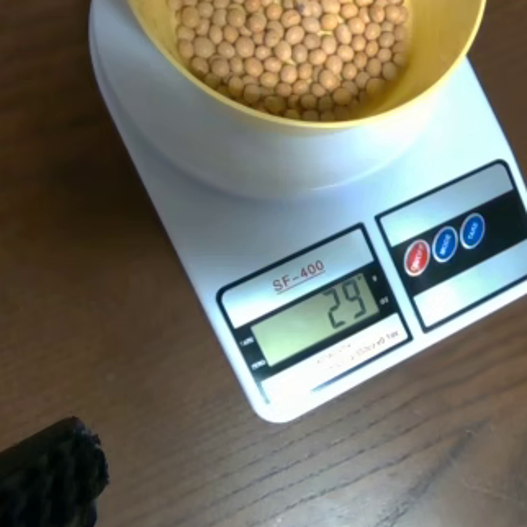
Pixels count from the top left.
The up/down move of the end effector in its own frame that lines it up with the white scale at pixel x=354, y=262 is 1 inch down.
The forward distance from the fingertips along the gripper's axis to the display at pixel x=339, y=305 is 5 inches.
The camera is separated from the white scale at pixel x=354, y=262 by 9 inches.
